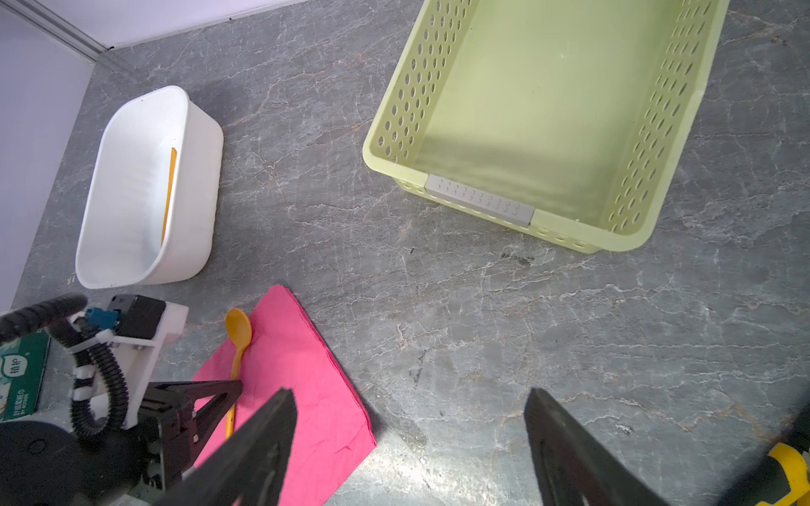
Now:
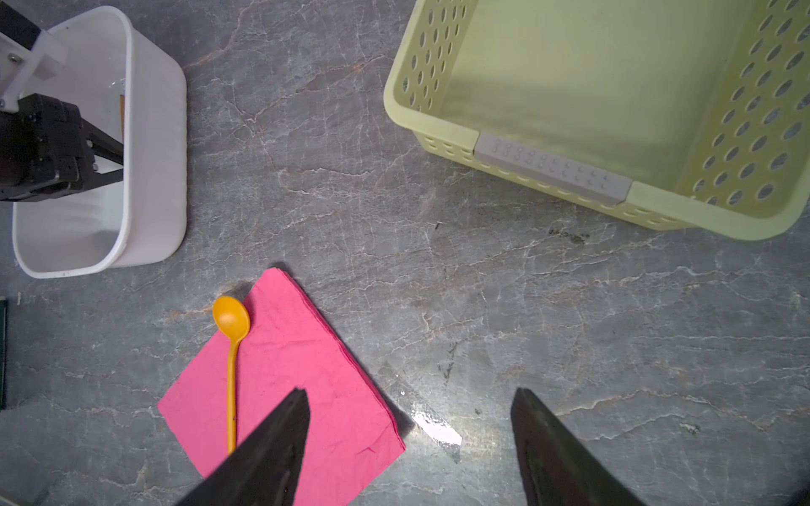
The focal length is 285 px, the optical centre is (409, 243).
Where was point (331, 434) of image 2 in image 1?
[315, 433]
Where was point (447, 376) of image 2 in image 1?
[416, 380]
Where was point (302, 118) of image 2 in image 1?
[310, 165]
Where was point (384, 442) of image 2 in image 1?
[359, 440]
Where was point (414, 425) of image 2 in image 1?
[387, 426]
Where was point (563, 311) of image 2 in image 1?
[514, 322]
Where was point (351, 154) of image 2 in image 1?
[346, 193]
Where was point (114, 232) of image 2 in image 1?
[154, 253]
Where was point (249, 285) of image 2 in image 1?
[257, 300]
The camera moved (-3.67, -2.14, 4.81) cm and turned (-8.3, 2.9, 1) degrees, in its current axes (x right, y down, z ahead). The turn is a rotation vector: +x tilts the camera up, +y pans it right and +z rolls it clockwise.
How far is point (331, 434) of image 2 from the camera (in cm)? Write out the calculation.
Match in image 1: (315, 433)
Lens distortion: small, but non-square pixels can throw off triangulation
Depth by eye ≈ 25.4 cm
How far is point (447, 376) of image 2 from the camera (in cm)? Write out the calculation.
Match in image 1: (416, 380)
Lens distortion: small, but non-square pixels can throw off triangulation
Depth by eye ≈ 23.6 cm
